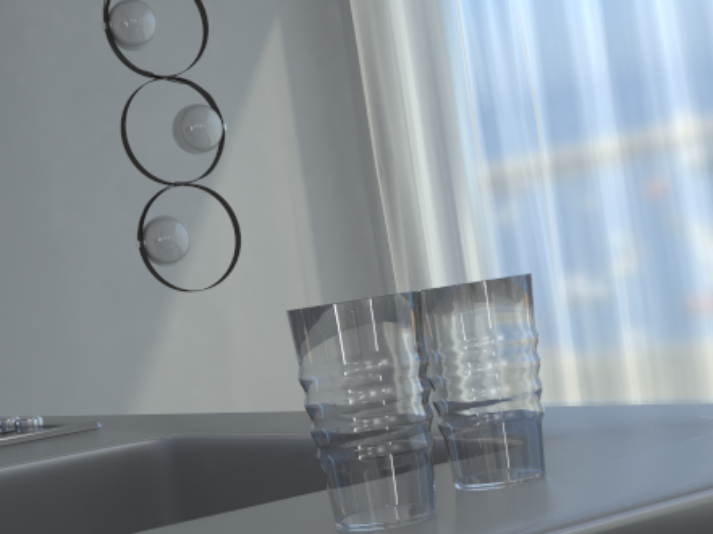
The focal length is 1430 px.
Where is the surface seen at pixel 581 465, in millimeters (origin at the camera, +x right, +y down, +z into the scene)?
(135, 119, 861)

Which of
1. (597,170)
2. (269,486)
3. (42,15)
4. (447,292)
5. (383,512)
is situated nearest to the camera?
(383,512)

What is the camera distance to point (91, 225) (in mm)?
5072

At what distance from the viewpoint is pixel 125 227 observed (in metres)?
5.14

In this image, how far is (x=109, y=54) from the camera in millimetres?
5171

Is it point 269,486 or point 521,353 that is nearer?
point 521,353

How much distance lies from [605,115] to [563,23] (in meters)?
0.35

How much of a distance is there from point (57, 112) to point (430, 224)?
1.39 m

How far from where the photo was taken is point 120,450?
5.33 feet

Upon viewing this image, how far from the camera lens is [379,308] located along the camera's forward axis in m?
0.73

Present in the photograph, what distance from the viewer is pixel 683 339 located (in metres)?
4.18

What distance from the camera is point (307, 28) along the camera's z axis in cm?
560

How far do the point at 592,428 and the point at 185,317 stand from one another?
4.25 metres

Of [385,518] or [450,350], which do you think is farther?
[450,350]

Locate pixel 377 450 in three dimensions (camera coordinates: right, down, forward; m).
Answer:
(0.01, 0.09, 0.73)

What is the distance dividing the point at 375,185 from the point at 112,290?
3.61 ft

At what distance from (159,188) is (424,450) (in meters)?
4.56

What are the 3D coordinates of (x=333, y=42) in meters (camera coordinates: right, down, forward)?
(-0.09, -0.87, 5.66)

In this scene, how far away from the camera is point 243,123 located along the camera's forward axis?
17.8ft

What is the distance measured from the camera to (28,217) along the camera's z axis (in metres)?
4.96

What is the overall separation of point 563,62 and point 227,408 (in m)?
1.79

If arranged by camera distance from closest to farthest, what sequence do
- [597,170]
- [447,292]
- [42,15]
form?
[447,292]
[597,170]
[42,15]

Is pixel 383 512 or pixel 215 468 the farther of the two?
pixel 215 468
